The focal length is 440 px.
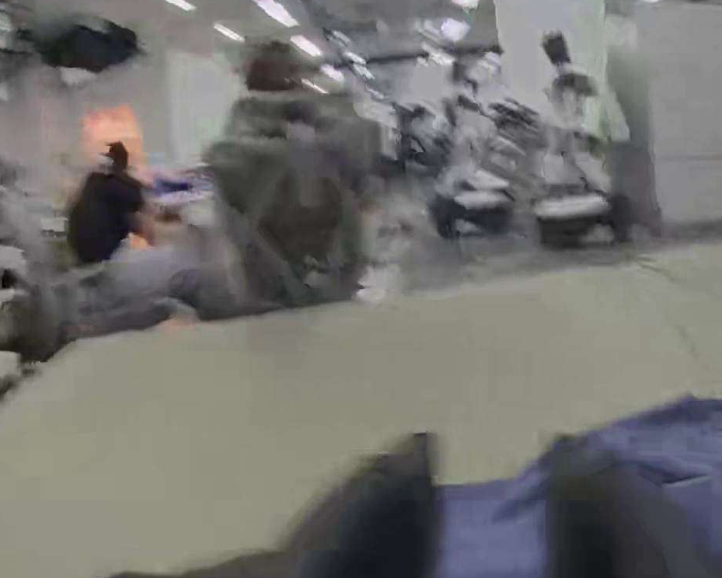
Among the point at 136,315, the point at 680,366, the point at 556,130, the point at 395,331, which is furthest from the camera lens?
the point at 556,130

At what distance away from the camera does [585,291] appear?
2.833ft

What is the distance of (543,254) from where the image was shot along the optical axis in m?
2.84

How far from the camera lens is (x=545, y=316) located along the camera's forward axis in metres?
0.79

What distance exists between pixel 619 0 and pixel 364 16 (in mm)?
4584

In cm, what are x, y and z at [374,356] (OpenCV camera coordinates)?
(2.2, 12.0, 78.7)

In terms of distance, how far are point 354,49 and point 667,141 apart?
20.864 ft

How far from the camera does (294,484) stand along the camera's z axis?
498mm

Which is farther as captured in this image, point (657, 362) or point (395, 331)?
point (395, 331)

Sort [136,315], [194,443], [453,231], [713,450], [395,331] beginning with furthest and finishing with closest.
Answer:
[453,231]
[136,315]
[395,331]
[194,443]
[713,450]

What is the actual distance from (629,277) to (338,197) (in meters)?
0.81

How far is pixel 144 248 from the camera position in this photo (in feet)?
5.69

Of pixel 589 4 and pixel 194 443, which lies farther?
pixel 589 4

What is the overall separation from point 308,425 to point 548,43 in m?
3.03

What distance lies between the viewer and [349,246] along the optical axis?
1.38 meters

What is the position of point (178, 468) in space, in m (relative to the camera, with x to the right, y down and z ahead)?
(-0.263, 0.243, 0.565)

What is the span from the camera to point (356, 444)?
1.808 ft

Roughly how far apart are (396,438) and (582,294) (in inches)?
21.57

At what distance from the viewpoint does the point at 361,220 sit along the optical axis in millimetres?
1394

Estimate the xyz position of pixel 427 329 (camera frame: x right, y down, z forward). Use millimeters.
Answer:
(129, 79, 862)

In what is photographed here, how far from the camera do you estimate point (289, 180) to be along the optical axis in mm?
1120

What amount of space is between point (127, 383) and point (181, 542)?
0.53m

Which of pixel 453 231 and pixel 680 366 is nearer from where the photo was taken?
pixel 680 366
